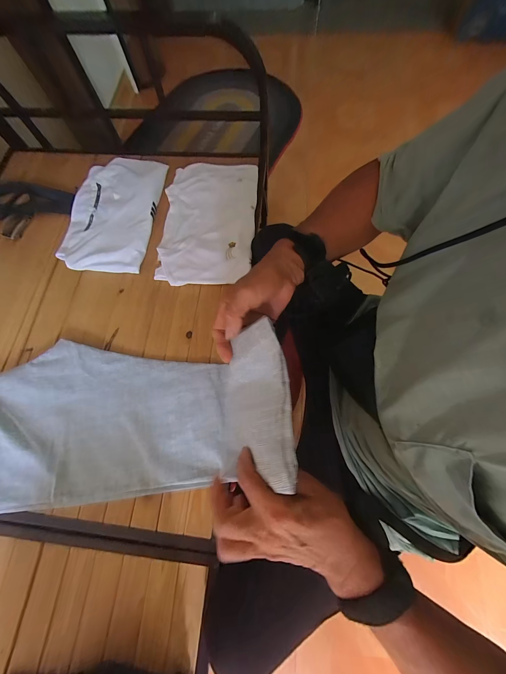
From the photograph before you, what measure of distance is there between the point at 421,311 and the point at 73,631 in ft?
2.299

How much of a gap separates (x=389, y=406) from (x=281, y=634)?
379 millimetres

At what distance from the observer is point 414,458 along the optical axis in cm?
27.7

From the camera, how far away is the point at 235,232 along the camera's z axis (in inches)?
23.46

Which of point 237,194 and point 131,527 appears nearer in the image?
point 131,527

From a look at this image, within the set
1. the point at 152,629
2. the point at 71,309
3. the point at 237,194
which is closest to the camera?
the point at 152,629

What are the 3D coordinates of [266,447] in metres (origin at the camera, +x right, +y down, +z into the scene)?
(0.015, 0.116, 0.258)

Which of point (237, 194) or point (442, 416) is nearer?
point (442, 416)

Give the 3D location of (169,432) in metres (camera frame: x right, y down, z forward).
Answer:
(-0.162, 0.186, 0.480)

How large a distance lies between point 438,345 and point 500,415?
0.085 m

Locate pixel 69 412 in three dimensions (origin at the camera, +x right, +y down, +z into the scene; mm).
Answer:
(-358, 147, 479)

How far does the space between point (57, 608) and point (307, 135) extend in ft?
5.695

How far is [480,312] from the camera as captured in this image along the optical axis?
8.21 inches

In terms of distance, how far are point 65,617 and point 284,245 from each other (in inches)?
26.60

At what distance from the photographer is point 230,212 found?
627 millimetres

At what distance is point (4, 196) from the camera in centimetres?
66.9

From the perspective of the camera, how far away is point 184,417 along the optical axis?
19.10 inches

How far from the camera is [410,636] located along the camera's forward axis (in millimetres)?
201

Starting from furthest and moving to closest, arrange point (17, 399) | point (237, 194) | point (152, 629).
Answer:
point (237, 194)
point (17, 399)
point (152, 629)

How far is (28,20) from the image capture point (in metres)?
0.750

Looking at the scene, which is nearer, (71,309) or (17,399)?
(17,399)

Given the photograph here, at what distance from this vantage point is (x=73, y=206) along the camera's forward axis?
64.6 centimetres

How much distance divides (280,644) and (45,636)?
1.223 ft
